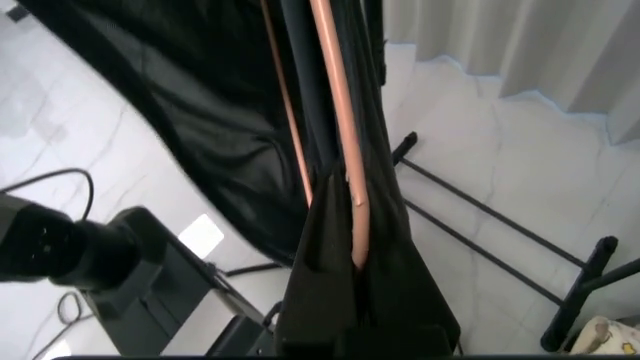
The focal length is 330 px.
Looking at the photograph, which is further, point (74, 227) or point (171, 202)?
point (171, 202)

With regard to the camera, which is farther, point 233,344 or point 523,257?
point 523,257

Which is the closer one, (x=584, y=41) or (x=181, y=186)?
(x=584, y=41)

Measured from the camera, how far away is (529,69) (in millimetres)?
1215

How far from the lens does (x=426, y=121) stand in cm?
136.4

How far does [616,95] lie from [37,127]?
2938mm

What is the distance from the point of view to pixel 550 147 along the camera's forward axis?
1.185 metres

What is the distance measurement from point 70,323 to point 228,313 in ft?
4.148

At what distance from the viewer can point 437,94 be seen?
141.7cm

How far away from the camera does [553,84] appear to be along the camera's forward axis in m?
1.221

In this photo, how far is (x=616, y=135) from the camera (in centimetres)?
111.6

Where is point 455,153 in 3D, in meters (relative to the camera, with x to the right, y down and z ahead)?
(0.536, -0.104, 1.261)

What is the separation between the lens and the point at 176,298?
43.3cm

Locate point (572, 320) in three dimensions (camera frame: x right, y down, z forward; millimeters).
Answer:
(708, 390, 890)

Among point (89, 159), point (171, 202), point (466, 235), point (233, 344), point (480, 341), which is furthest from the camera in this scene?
point (89, 159)

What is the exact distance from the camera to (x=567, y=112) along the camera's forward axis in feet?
4.018

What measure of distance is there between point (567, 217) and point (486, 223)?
25.2cm

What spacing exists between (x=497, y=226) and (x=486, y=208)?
69mm

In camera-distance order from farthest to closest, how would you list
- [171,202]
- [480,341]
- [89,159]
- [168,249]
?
[89,159] → [171,202] → [480,341] → [168,249]

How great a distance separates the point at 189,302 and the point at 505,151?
1.213 meters

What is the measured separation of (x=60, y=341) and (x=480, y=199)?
5.434 ft

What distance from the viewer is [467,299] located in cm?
100.2

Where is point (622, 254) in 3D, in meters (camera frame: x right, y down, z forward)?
(0.923, 0.226, 0.971)
